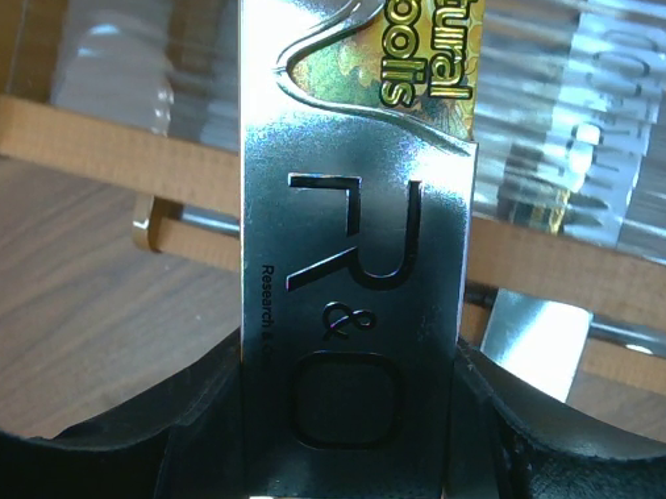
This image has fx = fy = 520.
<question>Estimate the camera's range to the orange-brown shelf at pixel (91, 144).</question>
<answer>About 17.2 cm.</answer>
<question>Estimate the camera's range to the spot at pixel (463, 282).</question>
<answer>About 10.9 cm.</answer>
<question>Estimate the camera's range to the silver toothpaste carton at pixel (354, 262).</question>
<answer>About 10.9 cm.</answer>
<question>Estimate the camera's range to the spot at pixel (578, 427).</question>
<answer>About 7.2 cm.</answer>
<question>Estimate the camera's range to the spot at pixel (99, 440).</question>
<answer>About 6.6 cm.</answer>
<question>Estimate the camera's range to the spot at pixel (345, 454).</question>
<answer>About 11.4 cm.</answer>
